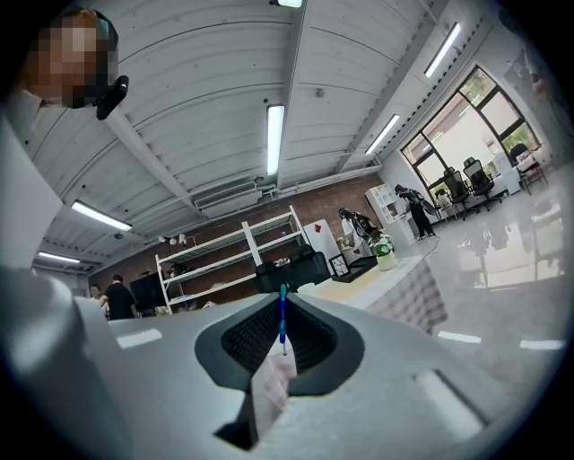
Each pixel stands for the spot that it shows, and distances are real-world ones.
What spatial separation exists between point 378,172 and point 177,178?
5.721m

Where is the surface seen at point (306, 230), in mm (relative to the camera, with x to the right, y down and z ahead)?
(434, 80, 2588)

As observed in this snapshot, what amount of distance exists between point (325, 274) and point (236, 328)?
1.663 m

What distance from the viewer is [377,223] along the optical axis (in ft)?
11.466

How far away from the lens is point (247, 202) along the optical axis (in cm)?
295.7

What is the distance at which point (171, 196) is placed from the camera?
212.3cm

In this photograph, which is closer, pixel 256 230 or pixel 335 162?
pixel 256 230

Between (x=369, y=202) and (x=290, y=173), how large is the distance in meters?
2.553

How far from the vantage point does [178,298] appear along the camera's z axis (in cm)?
197.7

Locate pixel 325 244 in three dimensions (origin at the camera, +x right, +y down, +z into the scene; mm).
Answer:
(800, 359, 2544)

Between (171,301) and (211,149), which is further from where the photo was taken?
(171,301)

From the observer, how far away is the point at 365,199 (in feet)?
12.100

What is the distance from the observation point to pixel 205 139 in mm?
1513

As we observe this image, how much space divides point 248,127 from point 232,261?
96.51 inches

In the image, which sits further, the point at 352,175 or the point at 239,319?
the point at 352,175

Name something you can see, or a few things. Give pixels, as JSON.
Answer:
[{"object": "stick", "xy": [282, 324]}]

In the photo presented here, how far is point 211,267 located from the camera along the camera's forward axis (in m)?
2.240

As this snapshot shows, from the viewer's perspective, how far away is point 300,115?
1711mm
